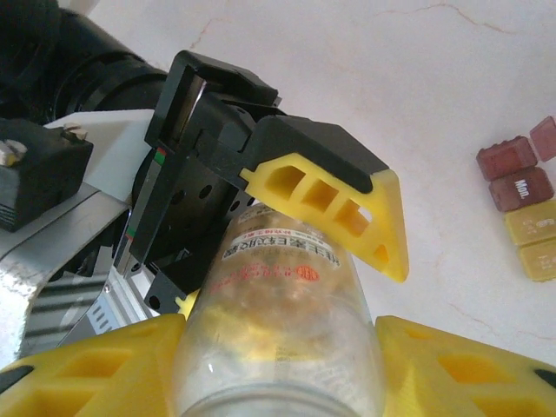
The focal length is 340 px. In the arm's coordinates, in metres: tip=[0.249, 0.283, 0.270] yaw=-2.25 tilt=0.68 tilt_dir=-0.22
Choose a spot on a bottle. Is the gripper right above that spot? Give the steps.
Bottle: pixel (279, 342)
Spot straight below the gripper: (281, 330)
Error right in the image ≈ 0.010 m
Error up in the image ≈ 0.004 m
Image right, in the arm's axes = (cos(yaw), sin(yaw)) = (cos(-2.25), sin(-2.25)) = (-0.628, -0.778)
Image up, in the arm's axes = (-sin(yaw), cos(yaw)) = (0.778, -0.628)
Move = error right · image right + error up · image up = 0.010 · (-0.628, -0.778) + 0.004 · (0.778, -0.628) = (-0.003, -0.010) m
New position = tip + move = (0.249, 0.283) + (-0.003, -0.010) = (0.246, 0.273) m
Distance to move = √((-0.003)² + (-0.010)²) = 0.010 m
Lined up (within 0.02 m)? 0.010 < 0.02, so yes
